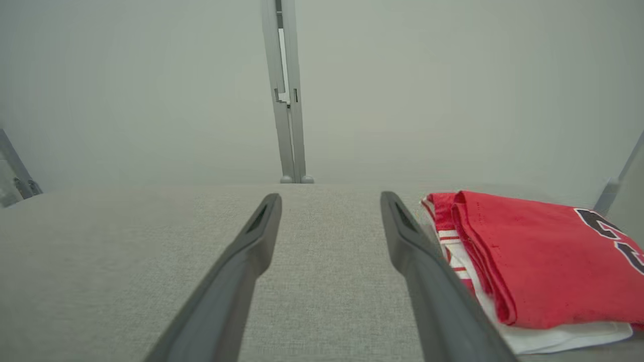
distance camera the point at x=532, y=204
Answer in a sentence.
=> From the lens, the point at x=532, y=204 is about 0.261 meters away.
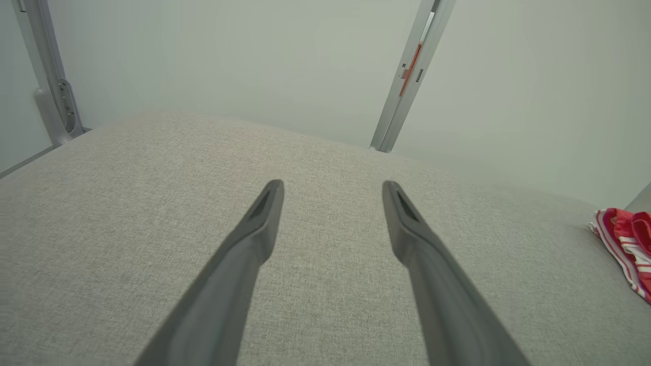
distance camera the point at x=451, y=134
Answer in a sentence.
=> From the lens, the point at x=451, y=134 is about 0.762 meters away.
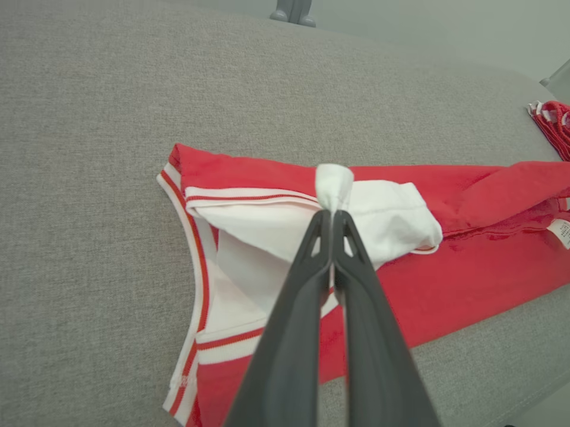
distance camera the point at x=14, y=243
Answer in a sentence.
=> From the lens, the point at x=14, y=243 is about 0.177 meters away.
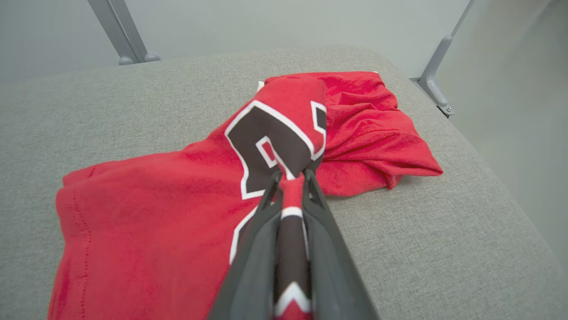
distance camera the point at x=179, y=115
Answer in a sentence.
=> From the lens, the point at x=179, y=115 is about 0.255 meters away.
